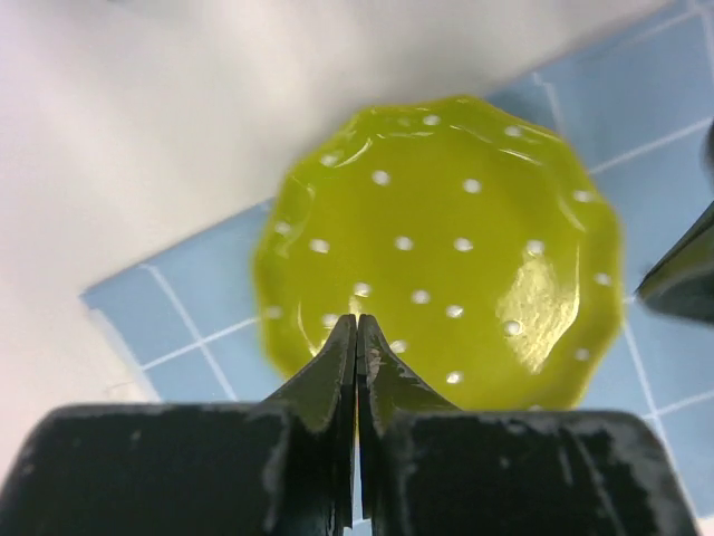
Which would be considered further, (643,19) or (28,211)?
(28,211)

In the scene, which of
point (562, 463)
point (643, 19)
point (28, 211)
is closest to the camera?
point (562, 463)

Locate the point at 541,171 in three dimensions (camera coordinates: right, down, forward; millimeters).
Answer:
(92, -49, 224)

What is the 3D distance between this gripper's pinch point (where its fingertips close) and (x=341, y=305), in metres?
0.098

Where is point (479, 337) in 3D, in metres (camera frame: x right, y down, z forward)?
(0.065, 0.040, 0.247)

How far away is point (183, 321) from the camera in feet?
0.888

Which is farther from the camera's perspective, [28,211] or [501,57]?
[28,211]

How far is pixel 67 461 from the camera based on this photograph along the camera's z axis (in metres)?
0.031

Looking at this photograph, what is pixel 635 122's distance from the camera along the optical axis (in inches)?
9.25

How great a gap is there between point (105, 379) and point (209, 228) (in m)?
0.127

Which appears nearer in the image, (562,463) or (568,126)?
(562,463)

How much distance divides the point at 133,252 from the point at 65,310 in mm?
61

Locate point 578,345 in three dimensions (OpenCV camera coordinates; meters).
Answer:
(0.118, 0.043, 0.239)

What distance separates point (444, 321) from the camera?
24.6cm

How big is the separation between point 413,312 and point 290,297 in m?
0.070

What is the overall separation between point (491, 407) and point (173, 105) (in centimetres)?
24.9

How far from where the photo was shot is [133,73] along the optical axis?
23.4 cm

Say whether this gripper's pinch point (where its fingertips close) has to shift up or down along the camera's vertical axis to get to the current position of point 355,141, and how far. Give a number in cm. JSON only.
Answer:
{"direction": "up", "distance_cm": 8.4}

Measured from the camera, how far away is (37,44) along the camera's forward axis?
9.11 inches

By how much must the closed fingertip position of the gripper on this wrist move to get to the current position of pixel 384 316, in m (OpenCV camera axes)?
(0.014, 0.009, 0.097)

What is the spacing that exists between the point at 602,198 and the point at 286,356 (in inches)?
7.59

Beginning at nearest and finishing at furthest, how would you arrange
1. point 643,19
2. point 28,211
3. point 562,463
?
point 562,463
point 643,19
point 28,211

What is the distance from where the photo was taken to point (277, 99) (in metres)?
0.237

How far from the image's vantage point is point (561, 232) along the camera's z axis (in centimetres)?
23.0

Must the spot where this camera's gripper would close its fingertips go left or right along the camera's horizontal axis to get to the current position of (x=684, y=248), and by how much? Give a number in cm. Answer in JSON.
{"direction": "right", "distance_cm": 10.6}

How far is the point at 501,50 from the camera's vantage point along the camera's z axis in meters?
0.229

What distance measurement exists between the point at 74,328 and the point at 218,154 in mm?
147
